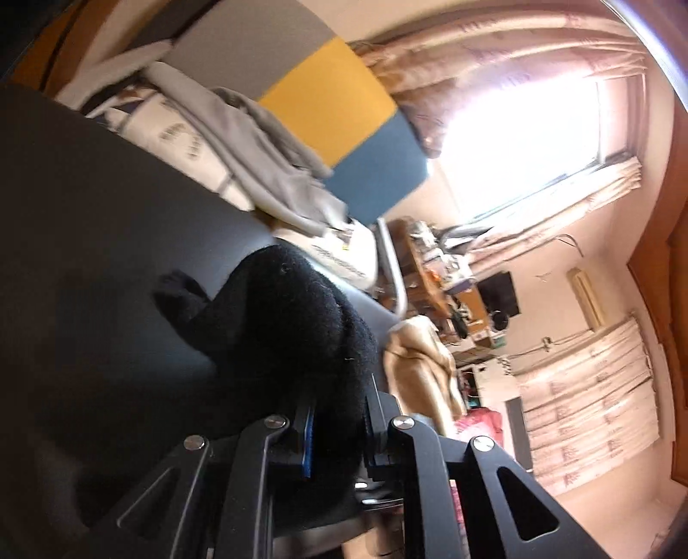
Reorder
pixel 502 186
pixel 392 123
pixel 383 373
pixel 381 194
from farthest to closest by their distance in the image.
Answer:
pixel 502 186, pixel 381 194, pixel 392 123, pixel 383 373

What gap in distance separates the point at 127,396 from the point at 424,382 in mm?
610

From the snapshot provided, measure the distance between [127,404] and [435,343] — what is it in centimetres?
67.2

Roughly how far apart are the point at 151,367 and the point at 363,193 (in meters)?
1.01

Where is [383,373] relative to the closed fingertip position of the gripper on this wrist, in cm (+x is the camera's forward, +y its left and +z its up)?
(48.9, -11.1, -14.7)

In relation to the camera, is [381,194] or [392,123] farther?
[381,194]

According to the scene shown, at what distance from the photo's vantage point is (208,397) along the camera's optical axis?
254 millimetres

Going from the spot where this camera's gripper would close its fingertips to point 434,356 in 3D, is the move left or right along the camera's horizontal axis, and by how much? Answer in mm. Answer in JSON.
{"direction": "right", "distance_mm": 254}

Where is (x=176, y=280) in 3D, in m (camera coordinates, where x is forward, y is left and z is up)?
(0.278, 0.197, 0.023)

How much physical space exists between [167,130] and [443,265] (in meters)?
1.56

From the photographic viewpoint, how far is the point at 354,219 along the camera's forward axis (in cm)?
112.7

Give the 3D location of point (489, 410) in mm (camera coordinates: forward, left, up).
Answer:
(2316, -1621, -1200)

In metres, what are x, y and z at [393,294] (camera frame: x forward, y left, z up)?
(1.037, -0.220, 0.018)

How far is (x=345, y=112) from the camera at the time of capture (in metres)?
0.74

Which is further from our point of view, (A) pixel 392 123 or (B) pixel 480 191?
(B) pixel 480 191

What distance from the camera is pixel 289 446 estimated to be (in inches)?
2.76

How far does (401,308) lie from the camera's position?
3.275ft

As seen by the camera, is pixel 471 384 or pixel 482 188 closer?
pixel 482 188

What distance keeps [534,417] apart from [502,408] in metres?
0.45

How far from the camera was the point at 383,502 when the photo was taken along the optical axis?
254 mm

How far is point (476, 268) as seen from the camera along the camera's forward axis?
179.6 cm

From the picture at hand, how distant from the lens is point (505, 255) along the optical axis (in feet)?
5.53

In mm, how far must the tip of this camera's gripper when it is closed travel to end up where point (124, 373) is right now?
216

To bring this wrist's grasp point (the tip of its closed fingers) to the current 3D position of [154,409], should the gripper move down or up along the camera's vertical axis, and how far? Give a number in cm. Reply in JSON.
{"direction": "down", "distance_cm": 7.4}

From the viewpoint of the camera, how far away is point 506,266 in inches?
85.41

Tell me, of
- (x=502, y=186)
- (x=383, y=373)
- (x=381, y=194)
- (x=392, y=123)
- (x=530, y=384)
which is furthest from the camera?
(x=530, y=384)

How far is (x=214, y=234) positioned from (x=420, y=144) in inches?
38.20
